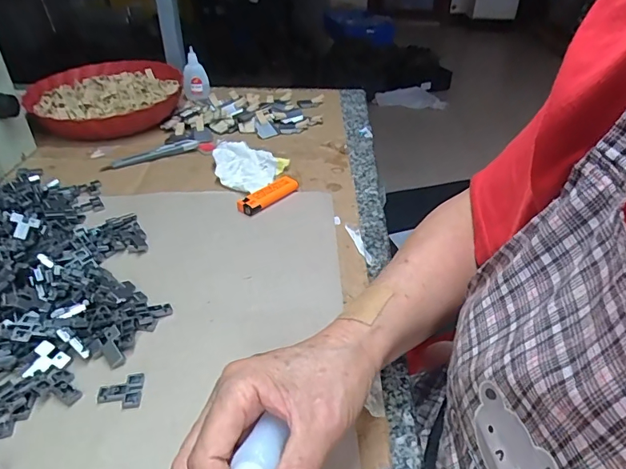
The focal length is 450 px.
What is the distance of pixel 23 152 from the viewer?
2.029 ft

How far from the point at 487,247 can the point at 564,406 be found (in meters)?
0.177

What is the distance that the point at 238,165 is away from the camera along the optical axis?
22.68 inches

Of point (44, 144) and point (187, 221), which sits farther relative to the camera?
point (44, 144)

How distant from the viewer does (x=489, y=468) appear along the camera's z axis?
0.706ft

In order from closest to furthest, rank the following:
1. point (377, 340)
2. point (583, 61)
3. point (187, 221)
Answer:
1. point (583, 61)
2. point (377, 340)
3. point (187, 221)

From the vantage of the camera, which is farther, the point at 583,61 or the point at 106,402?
the point at 106,402

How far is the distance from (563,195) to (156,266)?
0.361 meters

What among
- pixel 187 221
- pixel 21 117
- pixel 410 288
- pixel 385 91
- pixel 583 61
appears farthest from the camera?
pixel 385 91

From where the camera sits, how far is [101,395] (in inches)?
12.91

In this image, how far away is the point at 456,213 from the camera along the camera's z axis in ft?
1.283

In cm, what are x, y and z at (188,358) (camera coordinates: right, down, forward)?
(-10.0, 10.0, 36.5)

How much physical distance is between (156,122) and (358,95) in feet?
1.229

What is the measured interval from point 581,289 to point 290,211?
367 millimetres

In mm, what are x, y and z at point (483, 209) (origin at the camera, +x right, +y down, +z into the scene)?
(132, -20, 351)

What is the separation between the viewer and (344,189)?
1.869ft

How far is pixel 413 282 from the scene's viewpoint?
0.323 m

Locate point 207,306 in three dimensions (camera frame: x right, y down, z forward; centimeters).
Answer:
(-9.5, 6.5, 40.9)

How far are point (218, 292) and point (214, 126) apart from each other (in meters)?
0.368

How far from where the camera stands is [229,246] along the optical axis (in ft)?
1.568

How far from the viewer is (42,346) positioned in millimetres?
351

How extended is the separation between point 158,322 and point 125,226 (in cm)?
14.8
